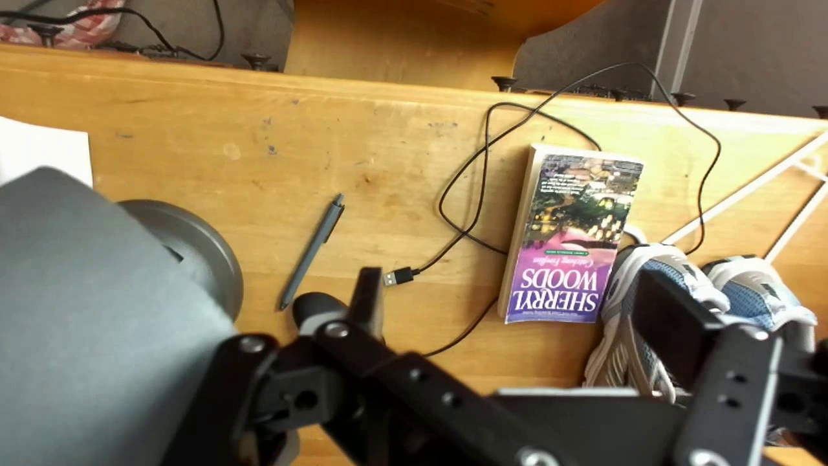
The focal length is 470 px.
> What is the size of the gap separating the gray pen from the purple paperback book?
0.162m
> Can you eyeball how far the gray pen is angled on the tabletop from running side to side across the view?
59°
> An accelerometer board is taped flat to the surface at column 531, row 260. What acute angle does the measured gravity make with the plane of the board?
79°
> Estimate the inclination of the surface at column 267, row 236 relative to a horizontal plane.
0°
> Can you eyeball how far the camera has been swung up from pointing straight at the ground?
20°
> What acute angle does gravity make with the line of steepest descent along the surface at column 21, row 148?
86°
